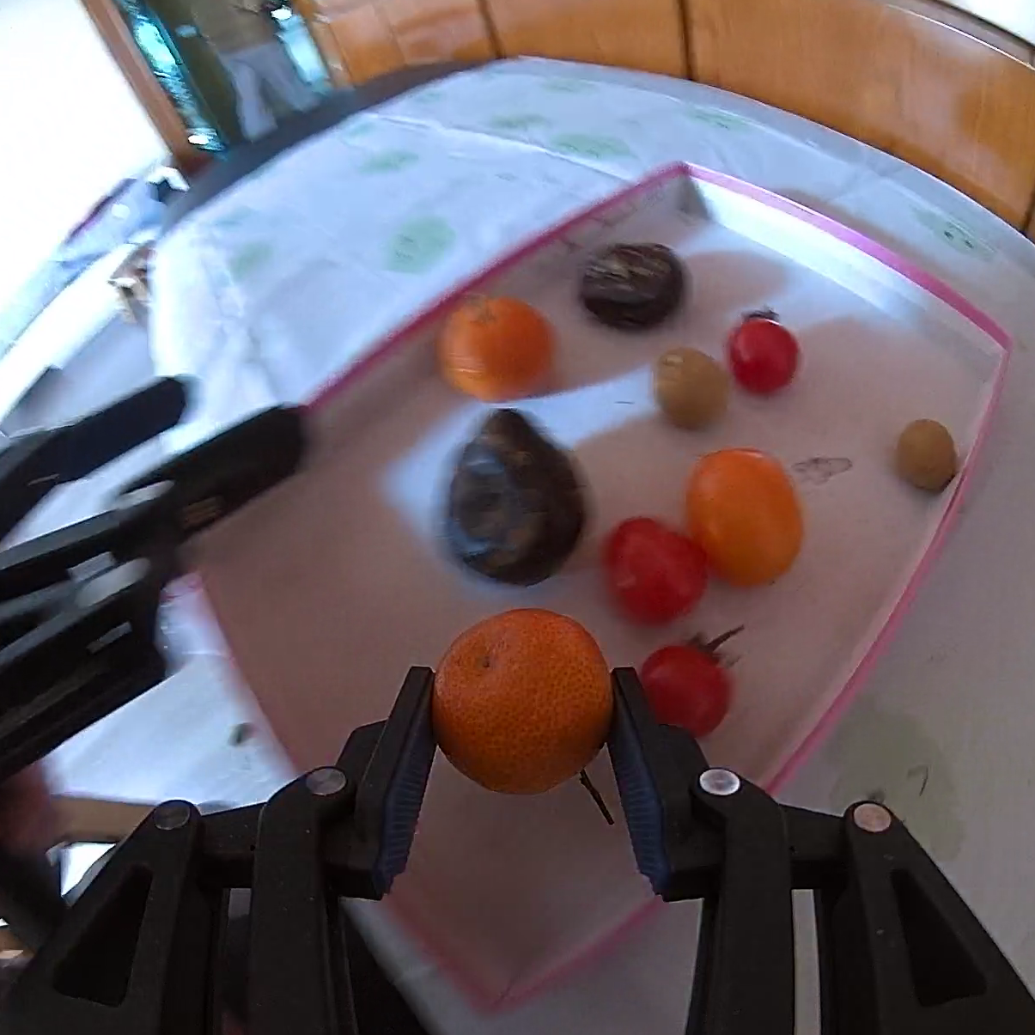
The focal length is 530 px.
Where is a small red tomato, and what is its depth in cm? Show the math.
Position in the image: (658, 570)
Edges: (604, 548), (699, 599)
Size in the image = sqrt((699 - 604)^2 + (599 - 548)^2) = 108 px
Physical size ≈ 3.0 cm
Depth = focal length * physical size / size in the image = 530 * 3.0 / 108 = 14.7 cm
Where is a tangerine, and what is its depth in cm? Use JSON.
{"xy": [524, 691], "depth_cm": 9.1}
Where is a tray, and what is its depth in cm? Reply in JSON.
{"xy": [333, 590], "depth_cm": 17.8}
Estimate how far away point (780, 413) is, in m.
0.17
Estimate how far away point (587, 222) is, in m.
0.21
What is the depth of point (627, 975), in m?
0.11
